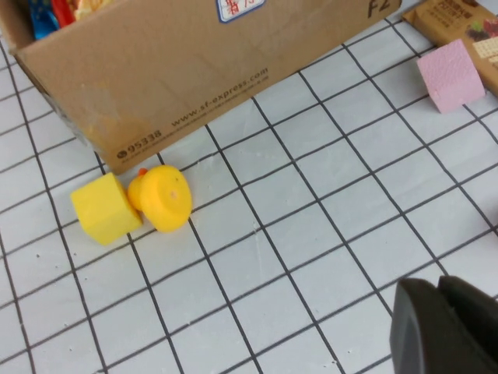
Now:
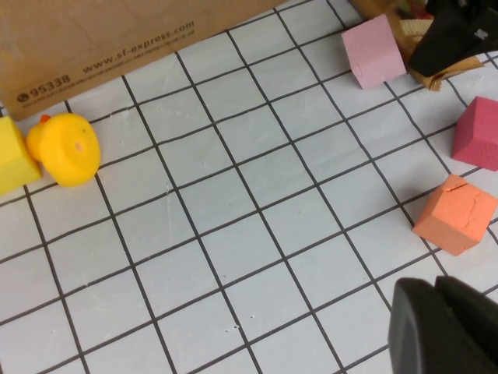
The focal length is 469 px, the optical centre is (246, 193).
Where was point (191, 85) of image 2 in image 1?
[268, 126]
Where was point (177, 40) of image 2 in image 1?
[253, 86]
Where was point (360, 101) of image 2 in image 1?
[440, 125]
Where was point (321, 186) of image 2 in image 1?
[407, 215]
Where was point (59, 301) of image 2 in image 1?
[166, 340]
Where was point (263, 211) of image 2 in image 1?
[349, 244]
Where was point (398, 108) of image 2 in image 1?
[481, 129]
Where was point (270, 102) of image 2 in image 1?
[346, 135]
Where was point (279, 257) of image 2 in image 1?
[371, 289]
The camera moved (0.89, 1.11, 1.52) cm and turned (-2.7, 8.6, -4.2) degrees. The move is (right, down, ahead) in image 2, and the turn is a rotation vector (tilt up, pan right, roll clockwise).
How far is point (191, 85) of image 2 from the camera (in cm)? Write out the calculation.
Same point in image 1: (268, 126)
Lens distortion: small
Without the rotation = (268, 126) rotated by (2.7, -8.6, 4.2) degrees = (203, 102)
Disparity in y = 102 − 85 = 17 px
Pixels from centre = 102 − 193 = -91 px
Depth = (focal length × move down − pixels from centre × move ahead) ÷ disparity = (469 × 1.11 − (-91) × 1.52) ÷ 17 = (520.59 − (-138.32)) ÷ 17 = 658.91 ÷ 17 = 38.8 cm
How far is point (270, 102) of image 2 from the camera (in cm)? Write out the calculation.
Same point in image 1: (346, 135)
Lens distortion: small
Without the rotation = (346, 135) rotated by (2.7, -8.6, 4.2) degrees = (279, 119)
Disparity in y = 119 − 102 = 17 px
Pixels from centre = 119 − 193 = -74 px
Depth = (focal length × move down − pixels from centre × move ahead) ÷ disparity = (469 × 1.11 − (-74) × 1.52) ÷ 17 = (520.59 − (-112.48)) ÷ 17 = 633.07 ÷ 17 = 37.2 cm
